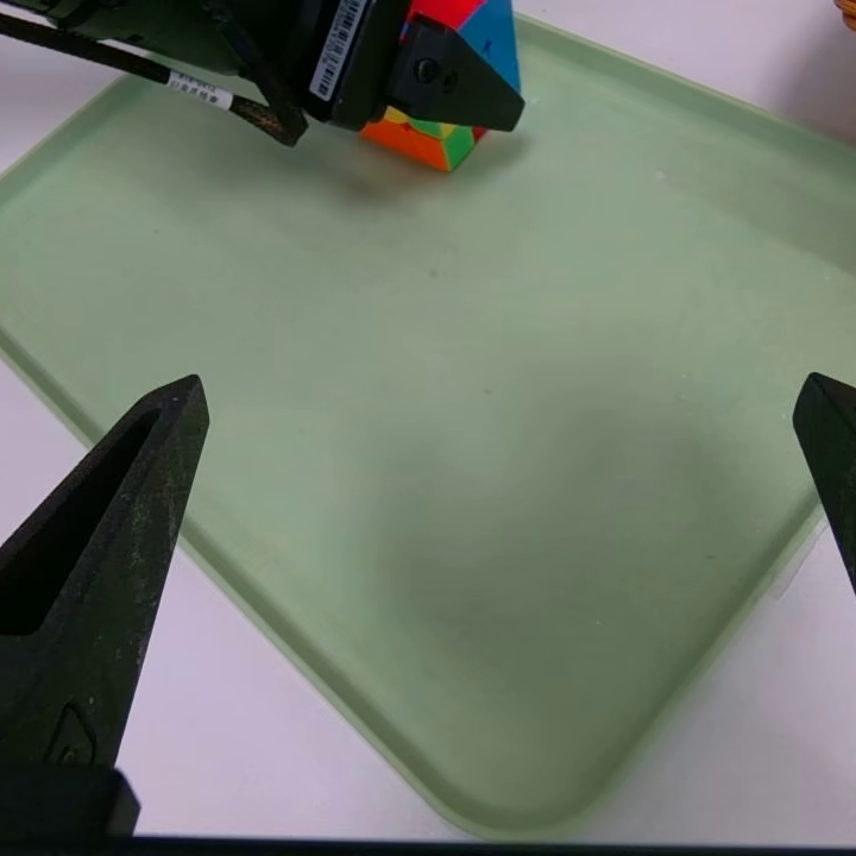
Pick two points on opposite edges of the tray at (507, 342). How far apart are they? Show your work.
Real size ≈ 27.1 cm
Edges: (211, 574), (698, 87)
Apparent size = √((698 − 211)² + (574 − 87)²) = 689 px
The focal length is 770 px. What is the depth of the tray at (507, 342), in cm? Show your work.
Depth = focal length × real size / apparent size = 770 × 27.1 / 689 = 30.3 cm
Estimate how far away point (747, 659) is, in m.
0.22
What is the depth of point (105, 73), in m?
0.42
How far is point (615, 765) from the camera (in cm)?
21.7
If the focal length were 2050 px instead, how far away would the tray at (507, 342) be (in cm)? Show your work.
Depth = focal length × real size / apparent size = 2050 × 27.1 / 689 = 80.6 cm
